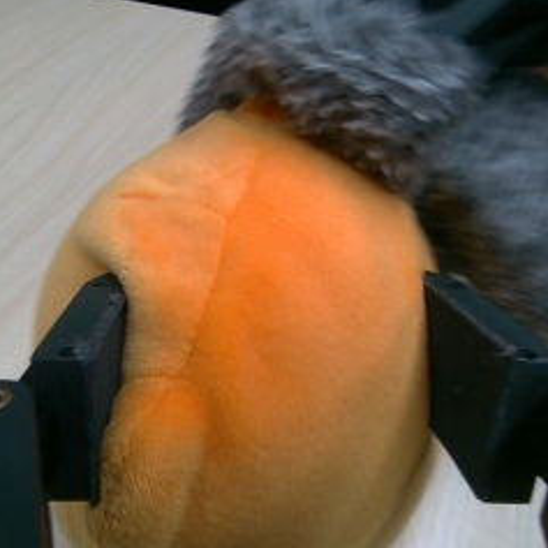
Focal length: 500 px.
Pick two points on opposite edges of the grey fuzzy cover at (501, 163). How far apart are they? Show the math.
Actual size ~ 5.7 cm
Endpoints: (443, 261), (547, 87)
Size in the image = sqrt((547 - 443)**2 + (261 - 87)**2) = 203 px
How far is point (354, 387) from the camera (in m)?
0.081
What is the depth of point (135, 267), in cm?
8.6
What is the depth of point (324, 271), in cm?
10.5
